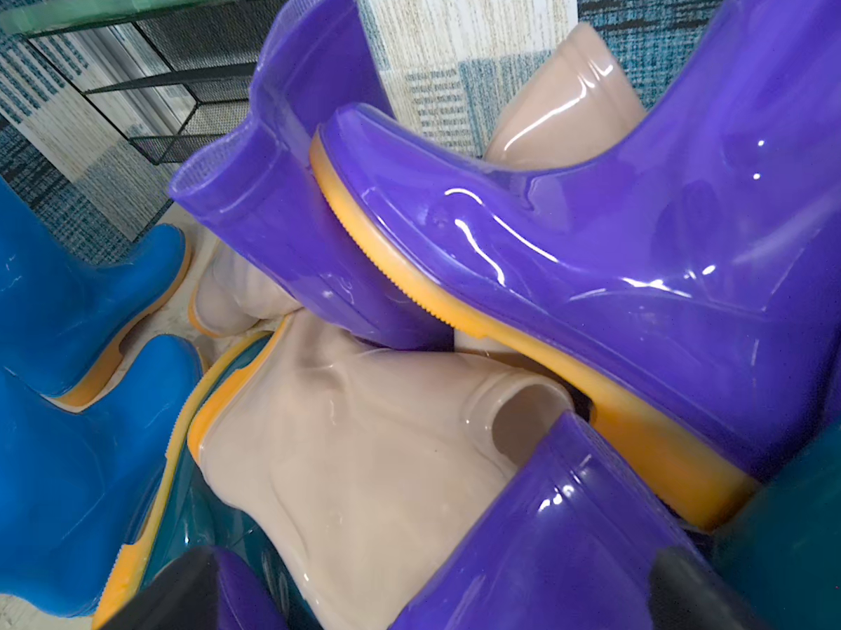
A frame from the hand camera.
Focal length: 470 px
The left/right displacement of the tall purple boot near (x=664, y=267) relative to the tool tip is 3 inches right.
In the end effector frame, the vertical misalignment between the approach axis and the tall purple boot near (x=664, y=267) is 1 inch up.
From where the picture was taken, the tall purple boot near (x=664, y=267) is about 7 inches away.
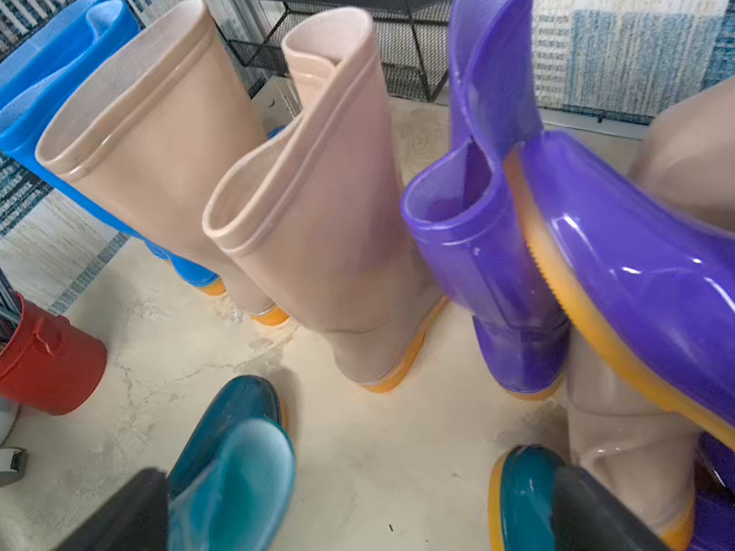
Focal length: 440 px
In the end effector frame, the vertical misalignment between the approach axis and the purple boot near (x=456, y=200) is 1 inch up.
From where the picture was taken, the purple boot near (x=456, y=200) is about 7 inches away.
